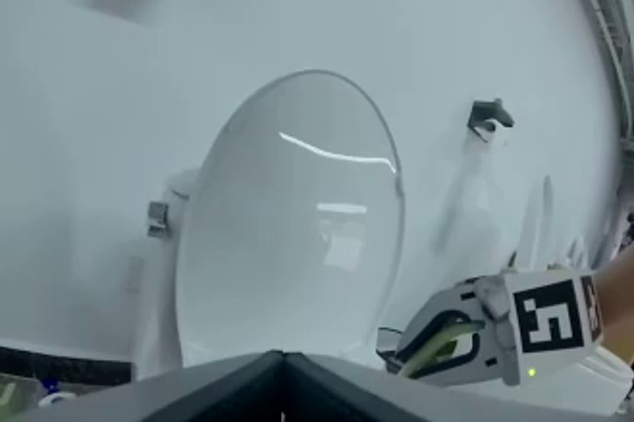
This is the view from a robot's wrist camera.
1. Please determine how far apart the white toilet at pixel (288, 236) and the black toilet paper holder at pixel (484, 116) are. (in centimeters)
92.6 centimetres.
